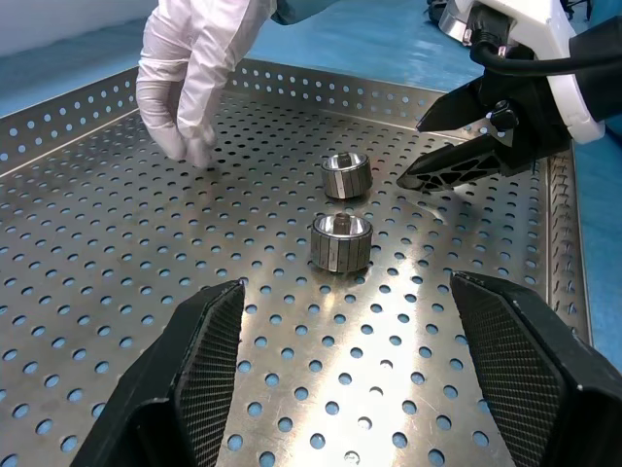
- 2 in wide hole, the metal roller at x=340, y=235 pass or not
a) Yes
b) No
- a)
